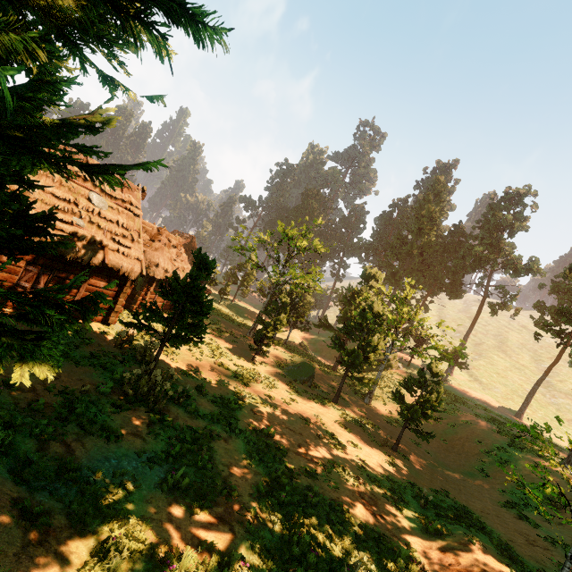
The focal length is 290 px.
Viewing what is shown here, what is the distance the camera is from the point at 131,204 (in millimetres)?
17297

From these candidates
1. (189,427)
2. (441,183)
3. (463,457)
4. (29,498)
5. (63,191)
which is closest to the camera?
(29,498)

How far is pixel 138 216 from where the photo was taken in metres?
17.5

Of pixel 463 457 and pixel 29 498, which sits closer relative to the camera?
pixel 29 498

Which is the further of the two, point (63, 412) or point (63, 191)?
point (63, 191)

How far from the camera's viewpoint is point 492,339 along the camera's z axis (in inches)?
2675

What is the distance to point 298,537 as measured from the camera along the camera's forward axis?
7.57 m

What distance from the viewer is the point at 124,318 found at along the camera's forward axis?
726 inches

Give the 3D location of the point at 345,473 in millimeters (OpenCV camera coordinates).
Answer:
(2573, 8107, 12383)

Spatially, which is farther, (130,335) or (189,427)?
(130,335)

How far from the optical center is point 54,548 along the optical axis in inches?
185

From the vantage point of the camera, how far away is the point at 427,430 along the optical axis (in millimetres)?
24547

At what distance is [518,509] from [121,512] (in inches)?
806

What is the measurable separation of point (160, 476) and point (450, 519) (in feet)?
38.5

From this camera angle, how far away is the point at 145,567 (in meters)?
5.38

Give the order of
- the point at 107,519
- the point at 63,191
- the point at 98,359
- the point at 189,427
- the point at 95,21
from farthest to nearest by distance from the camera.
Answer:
the point at 63,191 → the point at 98,359 → the point at 189,427 → the point at 107,519 → the point at 95,21

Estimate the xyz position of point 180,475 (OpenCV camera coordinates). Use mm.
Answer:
(-2776, 4954, 7496)

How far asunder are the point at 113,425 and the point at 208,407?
4572mm

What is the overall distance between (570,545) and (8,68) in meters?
23.0

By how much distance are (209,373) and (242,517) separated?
32.8 feet

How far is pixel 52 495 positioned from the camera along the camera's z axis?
5781mm

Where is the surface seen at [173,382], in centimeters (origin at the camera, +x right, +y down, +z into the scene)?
(-532, 460, 1356)

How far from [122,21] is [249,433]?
42.1ft
